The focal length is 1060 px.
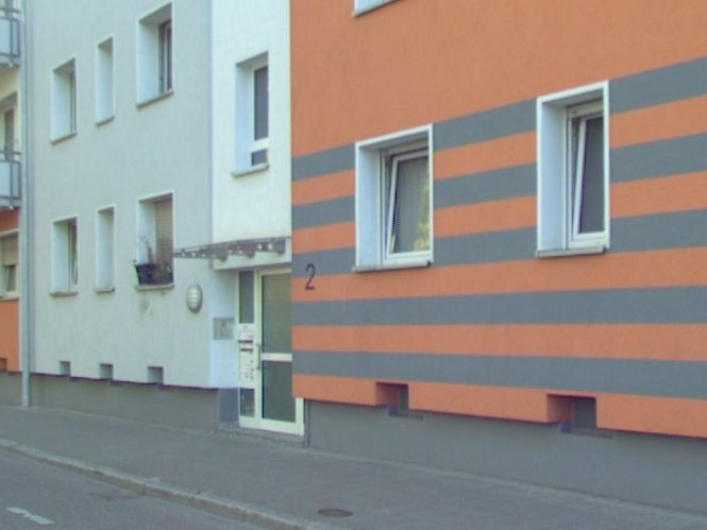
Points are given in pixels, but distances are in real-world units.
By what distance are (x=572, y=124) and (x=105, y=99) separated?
10.4 m

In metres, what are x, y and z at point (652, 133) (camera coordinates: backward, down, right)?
(-8.47, -1.00, 2.35)

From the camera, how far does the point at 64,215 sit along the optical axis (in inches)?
742

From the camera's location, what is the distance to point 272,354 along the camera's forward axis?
45.8ft

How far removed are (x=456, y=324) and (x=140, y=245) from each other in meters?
7.46

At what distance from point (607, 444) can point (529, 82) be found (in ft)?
10.5

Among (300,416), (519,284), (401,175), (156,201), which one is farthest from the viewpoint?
(156,201)

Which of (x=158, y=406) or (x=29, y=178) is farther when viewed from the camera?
(x=29, y=178)

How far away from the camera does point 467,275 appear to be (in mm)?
10143

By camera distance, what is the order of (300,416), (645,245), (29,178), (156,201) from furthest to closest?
(29,178)
(156,201)
(300,416)
(645,245)

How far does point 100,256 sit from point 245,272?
4224mm

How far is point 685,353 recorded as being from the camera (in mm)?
8189

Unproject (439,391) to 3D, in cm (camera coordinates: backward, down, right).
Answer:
(-1044, 122, 85)

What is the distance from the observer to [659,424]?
833cm

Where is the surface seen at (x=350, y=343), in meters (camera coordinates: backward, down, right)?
(-11.70, 0.85, -0.04)

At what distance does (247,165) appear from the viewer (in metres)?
14.1

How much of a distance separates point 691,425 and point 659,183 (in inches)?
72.6

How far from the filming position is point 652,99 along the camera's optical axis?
8521 mm

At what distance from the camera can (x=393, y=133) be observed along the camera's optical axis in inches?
441

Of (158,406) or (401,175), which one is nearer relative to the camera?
(401,175)

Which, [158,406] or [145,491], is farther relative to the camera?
[158,406]

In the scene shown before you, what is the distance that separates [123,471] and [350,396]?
2651 millimetres

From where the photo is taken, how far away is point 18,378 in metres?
21.3
